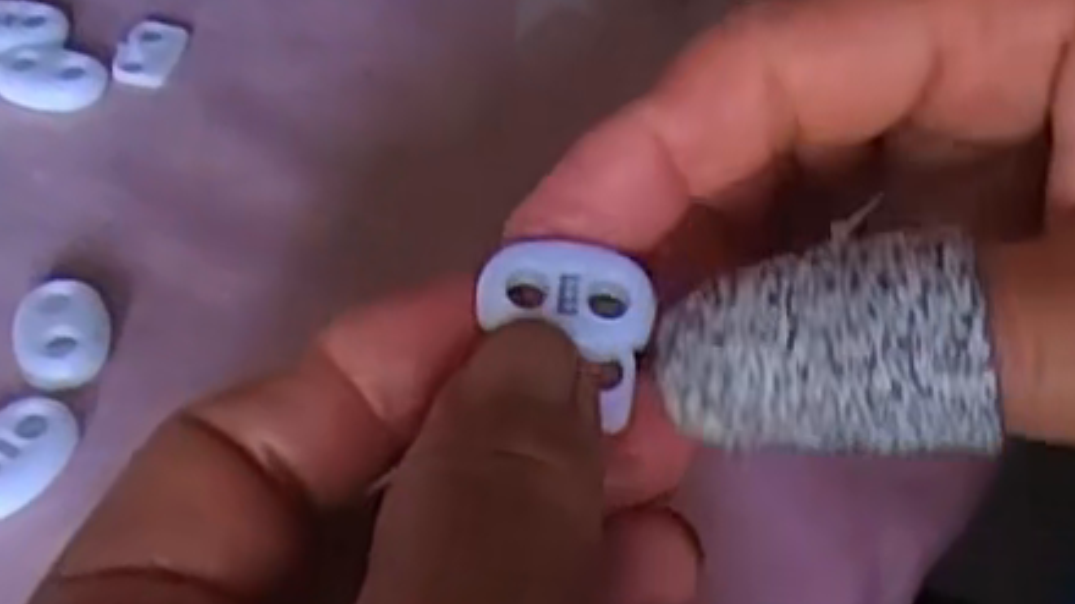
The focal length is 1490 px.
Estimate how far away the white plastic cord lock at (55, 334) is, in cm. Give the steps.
Endpoints: (60, 278), (60, 391)
Real span ≈ 2.0 cm
Span in pixels = 391 − 278 = 113 px
Distance = focal length × real span ÷ span in pixels = 1490 × 2.0 ÷ 113 = 26.4 cm
